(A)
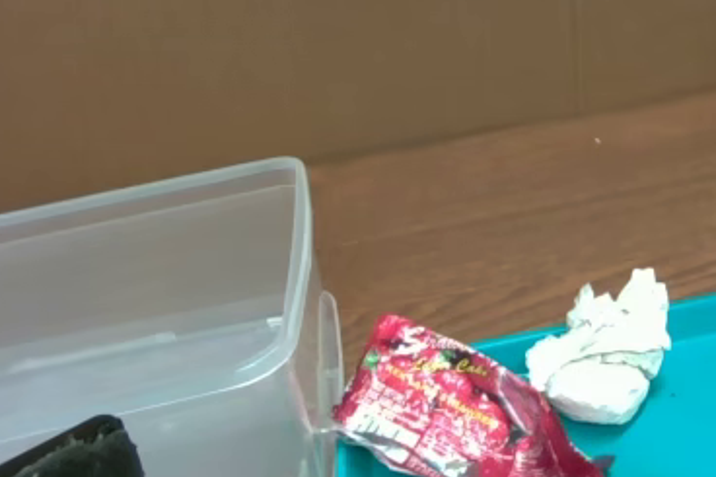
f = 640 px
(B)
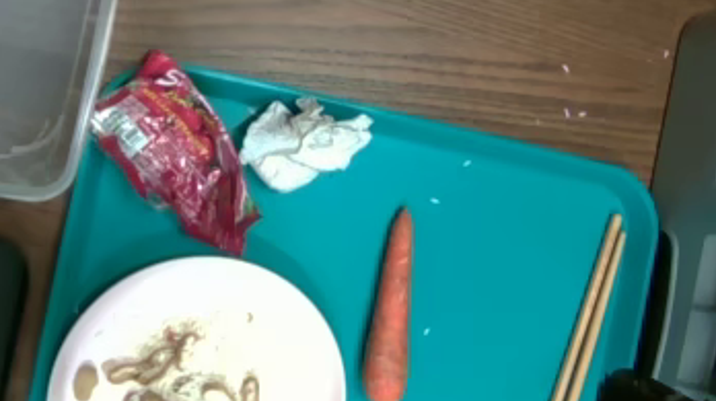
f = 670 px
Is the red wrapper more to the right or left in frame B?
Left
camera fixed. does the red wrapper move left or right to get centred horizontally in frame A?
Left
